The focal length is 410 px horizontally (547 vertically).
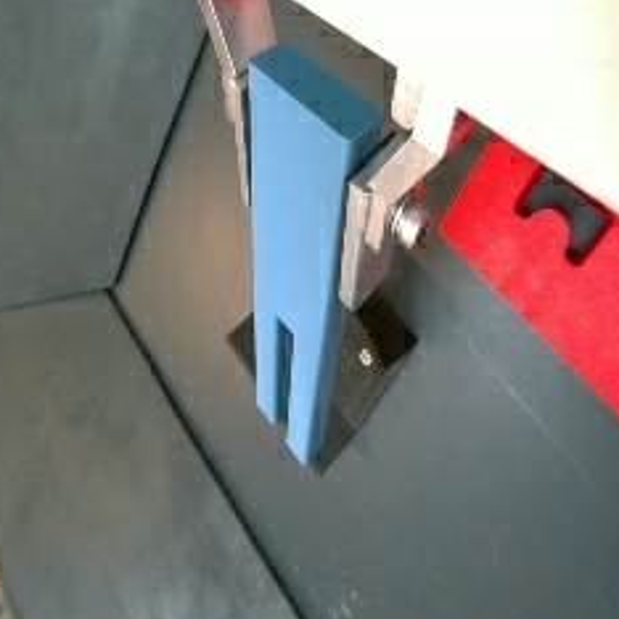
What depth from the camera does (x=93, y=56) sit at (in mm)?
379

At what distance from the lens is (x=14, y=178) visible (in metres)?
0.418

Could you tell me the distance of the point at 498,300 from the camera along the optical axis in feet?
0.939

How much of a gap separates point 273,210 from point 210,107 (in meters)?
0.291

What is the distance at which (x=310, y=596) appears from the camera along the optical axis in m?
0.387

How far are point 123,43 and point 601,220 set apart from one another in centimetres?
39.6

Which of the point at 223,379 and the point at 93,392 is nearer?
the point at 223,379

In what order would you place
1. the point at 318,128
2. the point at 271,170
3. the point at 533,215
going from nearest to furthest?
the point at 318,128 < the point at 271,170 < the point at 533,215

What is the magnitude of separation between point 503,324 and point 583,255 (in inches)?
2.49

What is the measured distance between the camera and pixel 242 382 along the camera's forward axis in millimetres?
405

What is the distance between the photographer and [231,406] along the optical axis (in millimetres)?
415

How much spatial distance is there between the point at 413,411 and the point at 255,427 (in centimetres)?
15.8

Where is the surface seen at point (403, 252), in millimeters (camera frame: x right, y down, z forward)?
(71, -32, 316)

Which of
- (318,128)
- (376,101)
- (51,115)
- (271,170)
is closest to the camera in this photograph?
(318,128)

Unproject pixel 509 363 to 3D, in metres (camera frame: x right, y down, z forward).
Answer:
(0.136, 0.028, 0.286)

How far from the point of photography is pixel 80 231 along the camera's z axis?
1.478 feet

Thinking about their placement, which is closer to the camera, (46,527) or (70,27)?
(70,27)

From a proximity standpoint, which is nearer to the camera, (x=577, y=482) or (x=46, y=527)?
(x=577, y=482)

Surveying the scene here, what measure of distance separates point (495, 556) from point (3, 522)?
0.457 meters

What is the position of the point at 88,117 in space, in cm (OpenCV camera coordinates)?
(-22.1, -14.4, 40.1)

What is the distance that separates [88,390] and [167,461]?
0.114 m

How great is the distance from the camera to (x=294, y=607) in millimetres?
397

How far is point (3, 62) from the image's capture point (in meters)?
0.372
